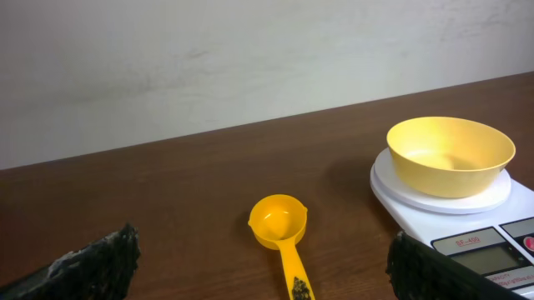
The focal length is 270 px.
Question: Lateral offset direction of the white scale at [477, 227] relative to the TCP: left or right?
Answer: Right

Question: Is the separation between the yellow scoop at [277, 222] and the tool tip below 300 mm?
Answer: Yes

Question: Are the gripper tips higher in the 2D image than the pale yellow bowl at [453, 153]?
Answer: No

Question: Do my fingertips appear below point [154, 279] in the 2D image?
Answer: No

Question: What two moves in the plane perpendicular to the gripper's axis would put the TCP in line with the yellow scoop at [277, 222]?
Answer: 12 mm right; 149 mm down

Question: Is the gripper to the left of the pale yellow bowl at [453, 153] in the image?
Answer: Yes

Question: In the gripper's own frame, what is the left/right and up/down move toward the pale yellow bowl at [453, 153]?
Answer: 236 mm right; 81 mm down

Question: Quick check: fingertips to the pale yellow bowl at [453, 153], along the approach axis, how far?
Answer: 234 mm

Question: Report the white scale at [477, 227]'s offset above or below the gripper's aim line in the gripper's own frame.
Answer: 114 mm down

